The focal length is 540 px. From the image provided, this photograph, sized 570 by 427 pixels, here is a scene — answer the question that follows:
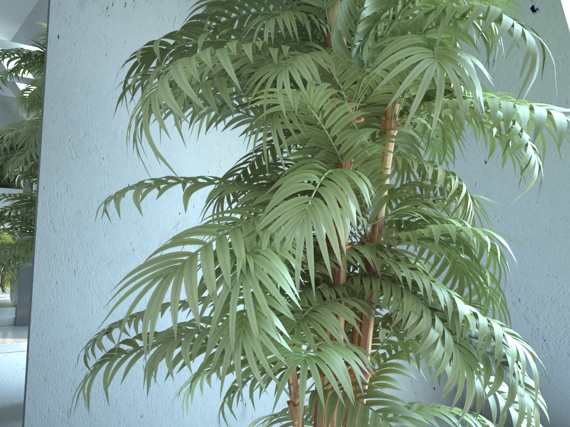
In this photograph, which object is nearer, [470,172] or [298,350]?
[298,350]

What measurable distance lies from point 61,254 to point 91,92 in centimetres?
55

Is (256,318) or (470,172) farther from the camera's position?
(470,172)

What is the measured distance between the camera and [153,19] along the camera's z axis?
1963 millimetres

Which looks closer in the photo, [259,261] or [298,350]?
[259,261]

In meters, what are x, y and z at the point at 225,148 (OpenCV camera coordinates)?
(-0.23, -0.26, 2.13)

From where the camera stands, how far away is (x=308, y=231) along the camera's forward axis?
0.78m

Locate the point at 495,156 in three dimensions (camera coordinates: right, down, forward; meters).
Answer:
(0.73, -0.20, 1.88)

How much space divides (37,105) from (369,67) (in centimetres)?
123

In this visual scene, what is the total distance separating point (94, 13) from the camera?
1.84 meters

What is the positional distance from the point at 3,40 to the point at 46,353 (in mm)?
993

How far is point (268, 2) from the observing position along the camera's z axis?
1.35 meters

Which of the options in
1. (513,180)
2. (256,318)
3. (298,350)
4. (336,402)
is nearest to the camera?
(256,318)

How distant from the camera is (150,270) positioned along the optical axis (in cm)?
74

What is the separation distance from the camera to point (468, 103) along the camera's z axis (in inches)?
33.9

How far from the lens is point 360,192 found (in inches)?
41.5

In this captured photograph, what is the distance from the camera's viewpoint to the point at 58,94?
1.78 metres

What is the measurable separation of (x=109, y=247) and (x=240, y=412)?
861mm

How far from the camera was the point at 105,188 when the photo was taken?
1875mm

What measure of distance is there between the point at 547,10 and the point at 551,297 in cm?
110

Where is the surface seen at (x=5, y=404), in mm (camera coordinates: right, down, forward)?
(-875, 598, 1721)

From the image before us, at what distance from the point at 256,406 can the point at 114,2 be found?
63.9 inches

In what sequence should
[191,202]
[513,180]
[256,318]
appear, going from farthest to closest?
[191,202]
[513,180]
[256,318]
